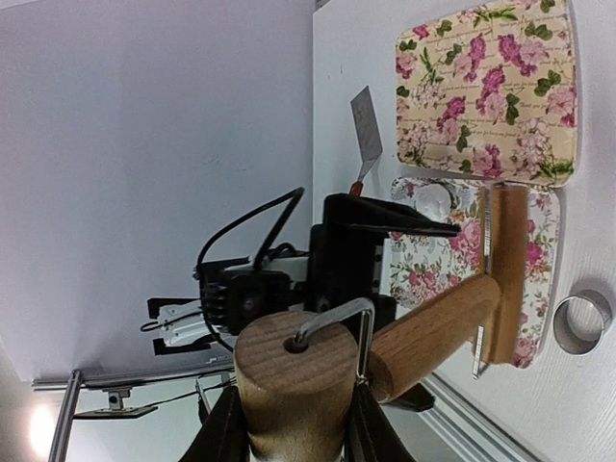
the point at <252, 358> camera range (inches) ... 3
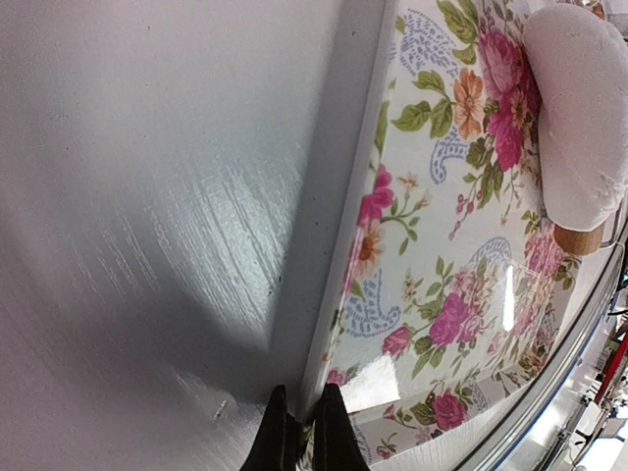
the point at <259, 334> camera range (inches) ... 3
